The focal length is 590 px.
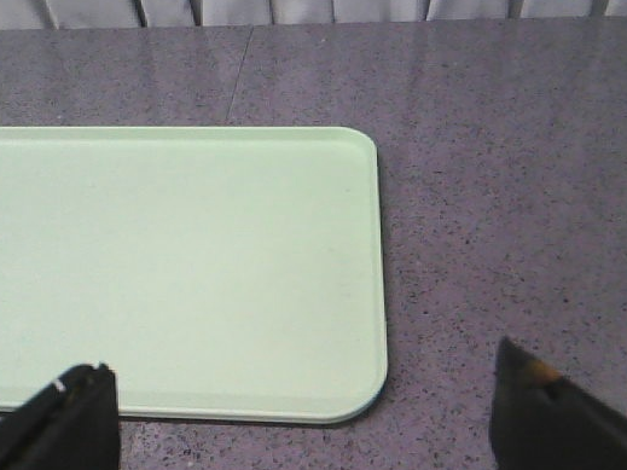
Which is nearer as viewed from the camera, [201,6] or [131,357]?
[131,357]

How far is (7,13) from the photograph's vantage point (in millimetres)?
691

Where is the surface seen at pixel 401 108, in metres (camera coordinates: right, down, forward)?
(0.078, -0.113, 0.534)

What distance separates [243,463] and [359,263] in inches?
5.80

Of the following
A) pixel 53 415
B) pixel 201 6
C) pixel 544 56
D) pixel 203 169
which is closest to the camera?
pixel 53 415

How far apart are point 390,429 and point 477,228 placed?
16.6cm

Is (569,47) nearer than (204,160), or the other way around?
(204,160)

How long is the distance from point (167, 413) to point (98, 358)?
0.061 metres

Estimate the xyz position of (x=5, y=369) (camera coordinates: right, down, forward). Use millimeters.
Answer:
(-172, 75, 328)

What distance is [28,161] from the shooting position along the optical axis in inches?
18.86

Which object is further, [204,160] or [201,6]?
[201,6]

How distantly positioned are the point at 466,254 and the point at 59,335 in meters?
0.257

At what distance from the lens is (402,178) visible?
0.455 metres

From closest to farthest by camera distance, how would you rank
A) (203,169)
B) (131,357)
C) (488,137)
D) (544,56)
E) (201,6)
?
(131,357) → (203,169) → (488,137) → (544,56) → (201,6)

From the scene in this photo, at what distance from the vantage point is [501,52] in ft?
1.990

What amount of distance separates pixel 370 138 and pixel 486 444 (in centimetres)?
27.6

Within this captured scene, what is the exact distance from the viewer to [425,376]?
322 mm

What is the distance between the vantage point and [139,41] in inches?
25.99

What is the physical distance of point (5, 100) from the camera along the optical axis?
1.860 feet

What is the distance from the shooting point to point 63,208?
1.407 feet

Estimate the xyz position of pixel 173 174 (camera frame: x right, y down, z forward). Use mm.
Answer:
(-108, -47, 456)

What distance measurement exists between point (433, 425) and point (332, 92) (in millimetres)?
347

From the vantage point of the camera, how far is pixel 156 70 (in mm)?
607
